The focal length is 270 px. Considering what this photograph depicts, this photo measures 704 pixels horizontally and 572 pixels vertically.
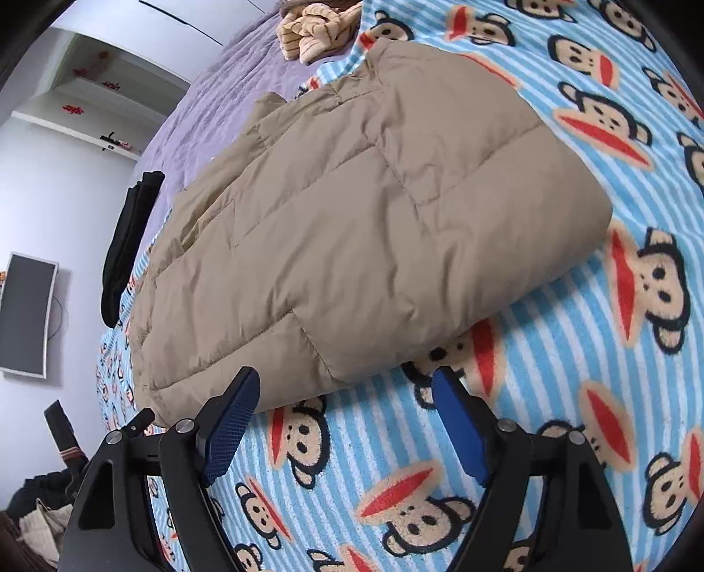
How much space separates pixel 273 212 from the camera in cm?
15.7

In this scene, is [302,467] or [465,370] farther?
[302,467]

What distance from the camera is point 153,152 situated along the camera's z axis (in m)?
0.84

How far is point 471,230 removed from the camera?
10.0 cm

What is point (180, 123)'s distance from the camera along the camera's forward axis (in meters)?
0.69

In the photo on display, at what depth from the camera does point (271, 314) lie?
14.1 centimetres

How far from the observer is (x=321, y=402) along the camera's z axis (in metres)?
0.19

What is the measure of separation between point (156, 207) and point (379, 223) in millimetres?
709

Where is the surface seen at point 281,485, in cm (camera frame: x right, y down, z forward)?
(-5.6, 16.2, 19.1)

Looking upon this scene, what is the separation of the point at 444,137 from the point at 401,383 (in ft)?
0.48

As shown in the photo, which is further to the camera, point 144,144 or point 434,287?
point 144,144

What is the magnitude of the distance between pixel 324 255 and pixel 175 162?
68.5cm

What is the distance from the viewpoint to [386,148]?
12.8cm

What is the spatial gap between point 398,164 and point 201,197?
197mm

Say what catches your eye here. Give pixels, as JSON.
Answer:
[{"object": "wall-mounted screen", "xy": [27, 317]}, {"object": "blanket", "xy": [594, 352]}]

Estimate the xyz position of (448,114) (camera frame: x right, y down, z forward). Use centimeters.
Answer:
(5.4, -9.8, 11.0)

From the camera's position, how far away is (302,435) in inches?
7.61
